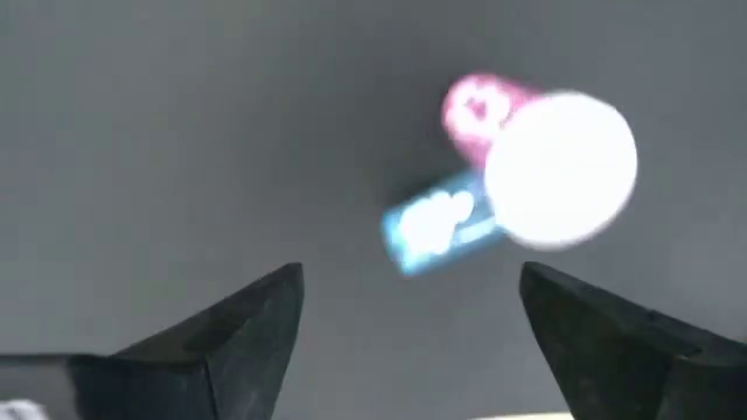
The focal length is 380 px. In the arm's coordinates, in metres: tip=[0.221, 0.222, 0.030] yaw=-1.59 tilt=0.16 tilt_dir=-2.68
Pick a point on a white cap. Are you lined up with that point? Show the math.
White cap: at (562, 168)
Going straight down, the gripper lands at: (397, 219)
Error right in the picture: about 0.026 m
Error up in the picture: about 0.041 m
Picture right, in the arm's axes = (cos(yaw), sin(yaw)) = (cos(-1.59), sin(-1.59)) = (-0.019, -1.000)
Picture up, in the arm's axes = (-sin(yaw), cos(yaw)) = (1.000, -0.019)
Move = error right * picture right + error up * picture up = 0.026 * (-0.019, -1.000) + 0.041 * (1.000, -0.019) = (0.041, -0.027) m
Goal = tip + move = (0.221, 0.222) + (0.041, -0.027) = (0.262, 0.195) m
Length of the move = sqrt(0.041^2 + (-0.027)^2) = 0.049 m
Lined up (within 0.02 m)? 0.049 >= 0.02, so no
